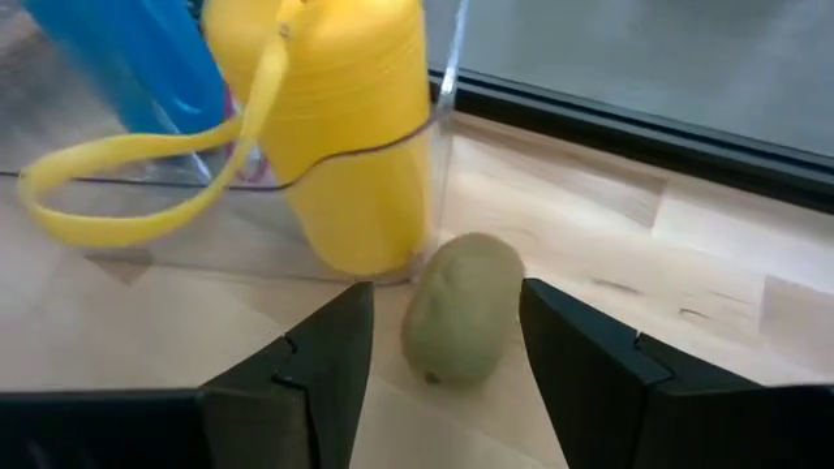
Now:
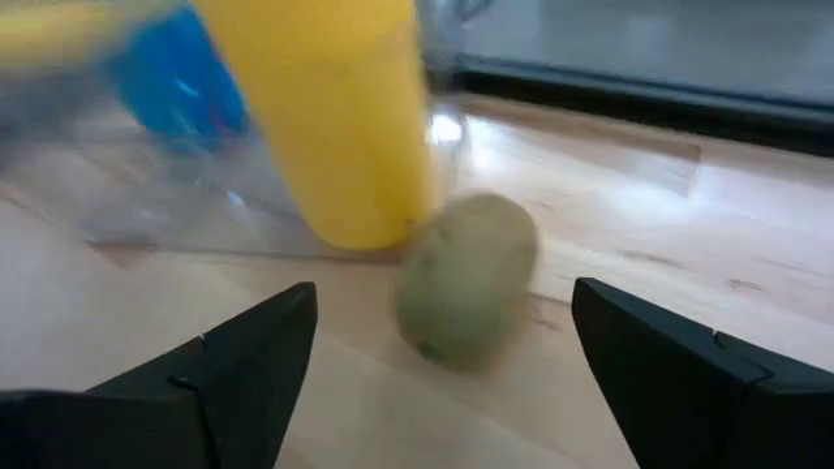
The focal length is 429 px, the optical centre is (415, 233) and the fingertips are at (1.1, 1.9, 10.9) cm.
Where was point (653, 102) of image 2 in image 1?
[625, 136]
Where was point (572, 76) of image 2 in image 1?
[552, 103]
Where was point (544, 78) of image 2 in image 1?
[526, 104]
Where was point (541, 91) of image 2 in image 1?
[522, 114]
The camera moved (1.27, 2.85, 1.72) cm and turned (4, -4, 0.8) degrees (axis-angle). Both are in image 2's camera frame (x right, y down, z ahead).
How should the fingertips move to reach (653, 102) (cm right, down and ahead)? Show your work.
In image 1: (625, 136)
Lens distortion: small
Without the rotation = (625, 136) rotated by (-4, 4, -0.8) degrees = (659, 161)
Disparity in y = 161 - 102 = 59 px
Pixels from centre = 161 - 233 = -72 px
Depth = (focal length · move down - pixels from centre · move ahead) / disparity = (429 · 2.85 - (-72) · 1.72) / 59 = (1222.65 - (-123.84)) / 59 = 1346.49 / 59 = 22.8 cm
Right of the camera ≈ 12.9 cm
Down from the camera ≈ -7.0 cm
Offset = (right, down, depth) - fingertips = (12.9, -7.0, 22.8) - (1.1, 1.9, 10.9) = (11.8, -8.9, 11.9) cm
Would closing now pinch that exact spot? no
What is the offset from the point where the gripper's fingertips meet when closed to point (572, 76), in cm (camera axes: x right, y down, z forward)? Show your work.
In image 1: (552, 103)
Lens distortion: small
Without the rotation = (552, 103) rotated by (-4, 4, -0.8) degrees = (581, 130)
Disparity in y = 130 - 76 = 54 px
Pixels from centre = 130 - 233 = -103 px
Depth = (focal length · move down - pixels from centre · move ahead) / disparity = (429 · 2.85 - (-103) · 1.72) / 54 = (1222.65 - (-177.16)) / 54 = 1399.81 / 54 = 25.9 cm
Right of the camera ≈ 9.6 cm
Down from the camera ≈ -9.6 cm
Offset = (right, down, depth) - fingertips = (9.6, -9.6, 25.9) - (1.1, 1.9, 10.9) = (8.5, -11.5, 15.0) cm
Would closing now pinch that exact spot? no
